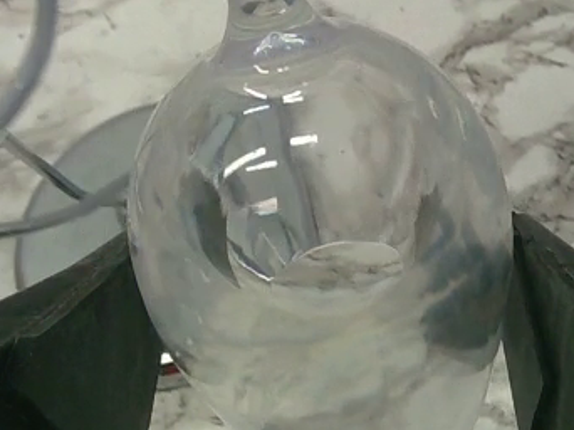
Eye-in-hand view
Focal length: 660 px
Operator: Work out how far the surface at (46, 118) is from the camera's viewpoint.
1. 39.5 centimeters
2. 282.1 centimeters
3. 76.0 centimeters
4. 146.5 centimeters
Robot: 1. 39.5 centimeters
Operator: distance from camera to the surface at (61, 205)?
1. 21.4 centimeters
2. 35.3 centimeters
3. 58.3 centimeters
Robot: 2. 35.3 centimeters
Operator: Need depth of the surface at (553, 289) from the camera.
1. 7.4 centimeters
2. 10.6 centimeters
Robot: 2. 10.6 centimeters
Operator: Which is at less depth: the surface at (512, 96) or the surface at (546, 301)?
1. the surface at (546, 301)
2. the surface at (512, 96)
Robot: 1. the surface at (546, 301)
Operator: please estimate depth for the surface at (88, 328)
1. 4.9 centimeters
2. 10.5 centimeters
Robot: 2. 10.5 centimeters
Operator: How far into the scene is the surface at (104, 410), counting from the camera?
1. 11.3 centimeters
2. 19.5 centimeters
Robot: 1. 11.3 centimeters
